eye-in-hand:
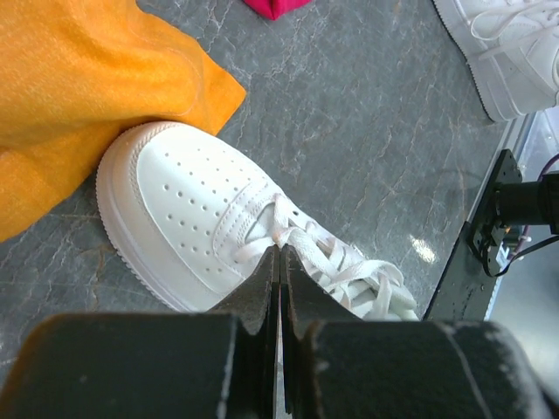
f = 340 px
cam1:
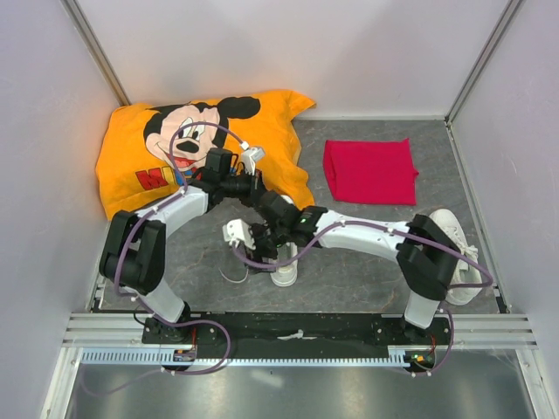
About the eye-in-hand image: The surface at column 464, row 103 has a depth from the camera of 49cm.
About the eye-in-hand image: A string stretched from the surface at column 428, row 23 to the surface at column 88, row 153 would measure 45cm.
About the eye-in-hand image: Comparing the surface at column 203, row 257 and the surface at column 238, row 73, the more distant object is the surface at column 238, row 73.
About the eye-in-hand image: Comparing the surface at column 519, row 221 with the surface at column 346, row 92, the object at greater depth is the surface at column 519, row 221.
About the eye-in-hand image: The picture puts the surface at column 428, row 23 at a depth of 44cm.
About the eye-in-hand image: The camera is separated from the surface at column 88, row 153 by 19cm.
